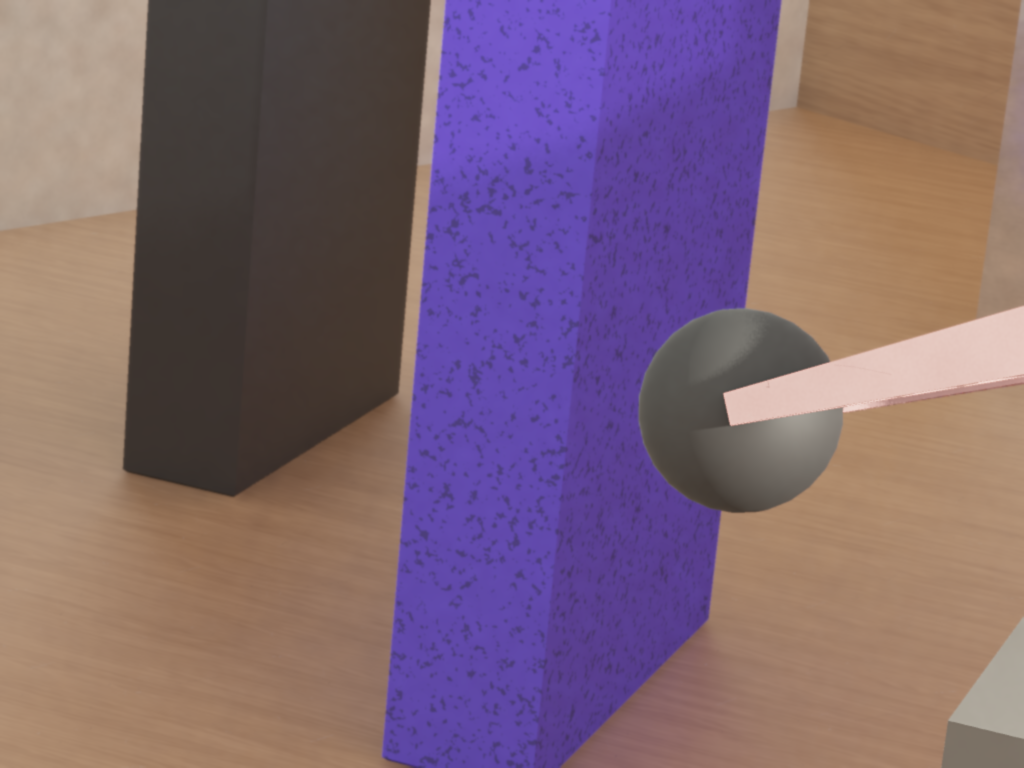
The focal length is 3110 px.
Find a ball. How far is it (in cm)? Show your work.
Location: (701, 417)
Edge pixels: (713, 312), (764, 509)
Size in the image = √((764 - 713)² + (509 - 312)²) = 203 px
Real size ≈ 4.6 cm
Distance = focal length · real size / size in the image = 3110 · 4.6 / 203 = 70.5 cm
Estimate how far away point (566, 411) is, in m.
2.62
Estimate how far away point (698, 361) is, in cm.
69.9
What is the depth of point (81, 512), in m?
3.29
